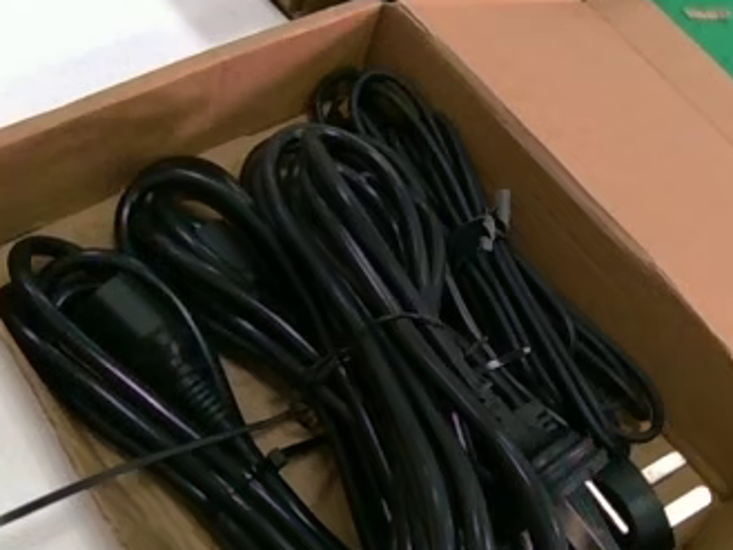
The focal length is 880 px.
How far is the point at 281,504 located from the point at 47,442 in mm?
80

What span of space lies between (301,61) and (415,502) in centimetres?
18.7

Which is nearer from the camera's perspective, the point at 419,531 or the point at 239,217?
the point at 419,531

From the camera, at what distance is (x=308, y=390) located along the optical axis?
0.290 meters

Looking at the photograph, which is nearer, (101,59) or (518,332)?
(518,332)

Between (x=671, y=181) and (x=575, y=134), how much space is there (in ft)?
0.195

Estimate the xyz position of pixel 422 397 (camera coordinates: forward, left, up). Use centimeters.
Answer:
(24.1, -1.6, -3.4)

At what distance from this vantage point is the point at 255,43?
0.320 m

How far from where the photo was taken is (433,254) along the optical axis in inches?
12.00

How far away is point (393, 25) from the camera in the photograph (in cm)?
35.4

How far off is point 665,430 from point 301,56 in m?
0.202

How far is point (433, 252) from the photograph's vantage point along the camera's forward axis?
30.6cm

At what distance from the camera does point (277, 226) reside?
0.302 m

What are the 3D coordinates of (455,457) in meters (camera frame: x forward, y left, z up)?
(0.229, -0.024, -0.048)

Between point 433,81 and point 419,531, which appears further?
point 433,81

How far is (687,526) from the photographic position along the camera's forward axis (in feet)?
1.007

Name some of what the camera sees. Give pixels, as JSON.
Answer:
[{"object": "cords", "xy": [391, 372]}]

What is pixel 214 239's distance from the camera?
12.26 inches
